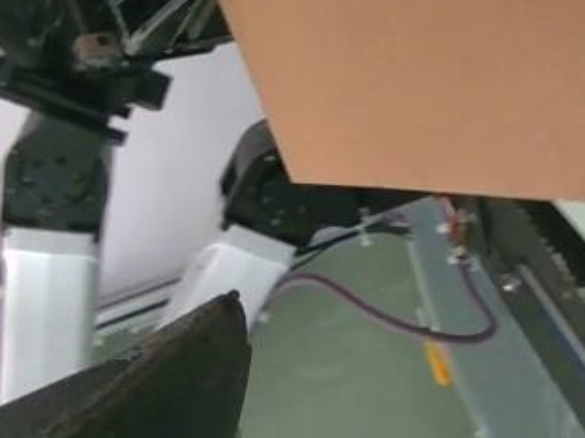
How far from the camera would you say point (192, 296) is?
576 mm

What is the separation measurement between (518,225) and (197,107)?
0.506m

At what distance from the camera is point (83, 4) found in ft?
1.419

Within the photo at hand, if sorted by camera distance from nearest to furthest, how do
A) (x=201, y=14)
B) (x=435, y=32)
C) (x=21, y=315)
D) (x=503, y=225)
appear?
(x=435, y=32) < (x=201, y=14) < (x=503, y=225) < (x=21, y=315)

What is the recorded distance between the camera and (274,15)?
35.3 cm

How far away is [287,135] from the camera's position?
15.87 inches

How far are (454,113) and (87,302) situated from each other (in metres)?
0.364

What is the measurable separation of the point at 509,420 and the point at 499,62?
1.755 ft

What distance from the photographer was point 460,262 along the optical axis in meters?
0.609

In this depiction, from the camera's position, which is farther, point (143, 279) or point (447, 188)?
point (143, 279)

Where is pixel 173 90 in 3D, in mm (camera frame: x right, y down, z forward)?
(-114, -130, 863)

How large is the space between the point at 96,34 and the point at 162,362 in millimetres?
341

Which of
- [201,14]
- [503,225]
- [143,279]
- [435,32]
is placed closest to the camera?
[435,32]

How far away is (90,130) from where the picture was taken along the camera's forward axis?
51.7 centimetres

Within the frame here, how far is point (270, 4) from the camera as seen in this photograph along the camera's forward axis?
0.351m

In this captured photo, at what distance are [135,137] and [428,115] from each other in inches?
25.32

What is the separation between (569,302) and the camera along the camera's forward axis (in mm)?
391

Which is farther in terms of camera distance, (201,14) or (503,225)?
(503,225)

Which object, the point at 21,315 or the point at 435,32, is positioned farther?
the point at 21,315

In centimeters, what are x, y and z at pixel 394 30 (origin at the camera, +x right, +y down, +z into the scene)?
(3.5, -6.3, 27.0)

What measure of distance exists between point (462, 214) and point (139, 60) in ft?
0.739

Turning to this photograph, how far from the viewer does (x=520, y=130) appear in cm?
23.0

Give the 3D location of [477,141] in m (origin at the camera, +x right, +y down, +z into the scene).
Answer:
(0.059, -0.025, 0.253)
